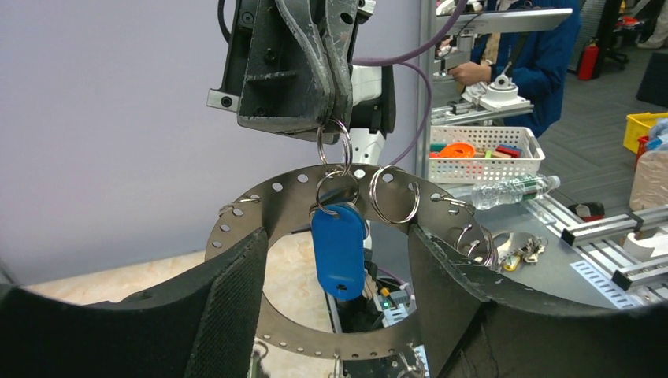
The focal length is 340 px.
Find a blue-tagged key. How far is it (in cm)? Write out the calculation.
Position in the image: (337, 230)
Opposite edges: (314, 251), (363, 251)
Size in pixels = 363 - 314 = 49 px
Physical size: about 2.0 cm
Distance = focal length * physical size / size in pixels = 340 * 2.0 / 49 = 13.9 cm
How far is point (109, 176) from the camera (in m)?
0.720
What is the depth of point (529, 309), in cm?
6.2
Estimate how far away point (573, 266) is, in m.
0.647
